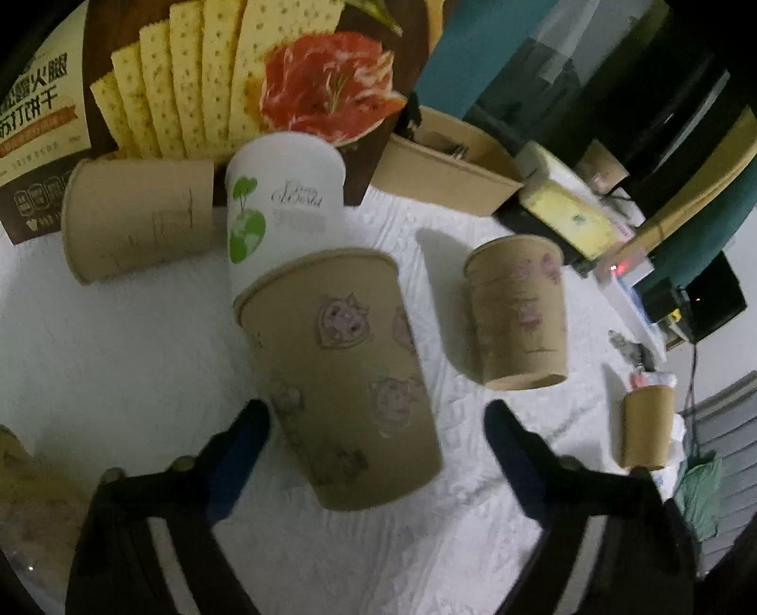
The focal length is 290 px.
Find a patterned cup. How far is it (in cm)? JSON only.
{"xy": [324, 323], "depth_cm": 8.9}
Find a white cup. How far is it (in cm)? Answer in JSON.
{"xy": [285, 182], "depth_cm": 11.8}
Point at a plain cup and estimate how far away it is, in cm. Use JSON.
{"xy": [154, 195], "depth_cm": 10.0}
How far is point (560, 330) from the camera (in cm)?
14.5
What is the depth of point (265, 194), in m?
0.115
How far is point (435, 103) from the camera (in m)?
0.236
